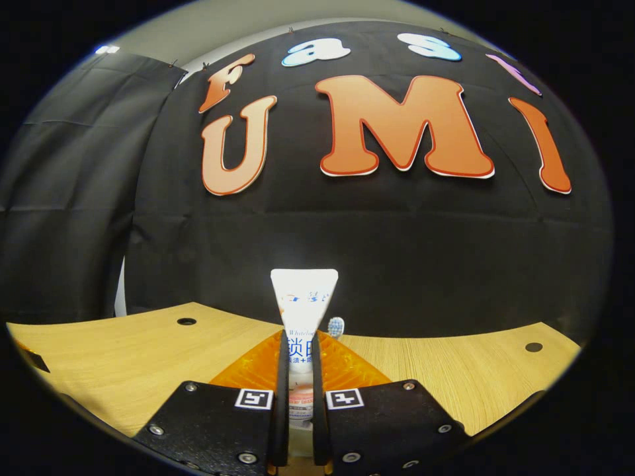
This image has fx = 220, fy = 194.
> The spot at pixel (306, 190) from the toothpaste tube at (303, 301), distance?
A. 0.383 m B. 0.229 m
A
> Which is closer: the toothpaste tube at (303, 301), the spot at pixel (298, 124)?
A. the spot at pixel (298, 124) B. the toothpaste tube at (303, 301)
B
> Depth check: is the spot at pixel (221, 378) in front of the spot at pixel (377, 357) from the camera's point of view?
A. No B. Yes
B
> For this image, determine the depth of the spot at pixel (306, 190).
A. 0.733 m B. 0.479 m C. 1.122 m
B
